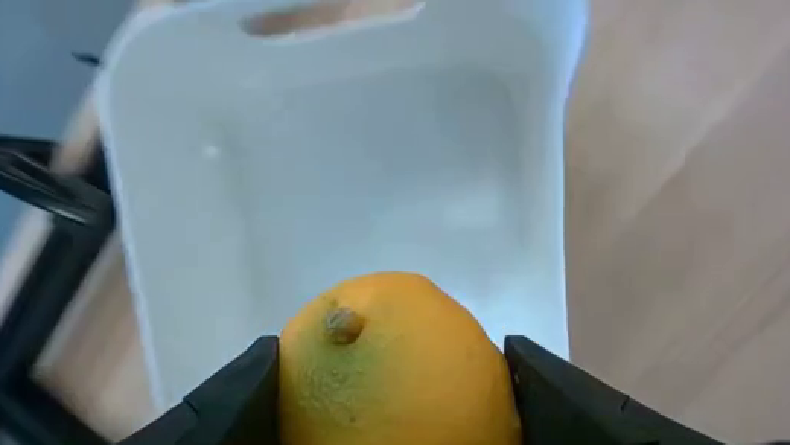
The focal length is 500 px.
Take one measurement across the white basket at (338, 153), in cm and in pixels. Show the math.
Physical span ~ 16.8 cm
Edge pixels: (118, 211), (562, 157)
Span in the image = sqrt((562 - 118)**2 + (211 - 157)**2) = 447 px
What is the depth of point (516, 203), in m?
0.20
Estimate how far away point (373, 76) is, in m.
0.20
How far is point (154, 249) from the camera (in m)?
0.16
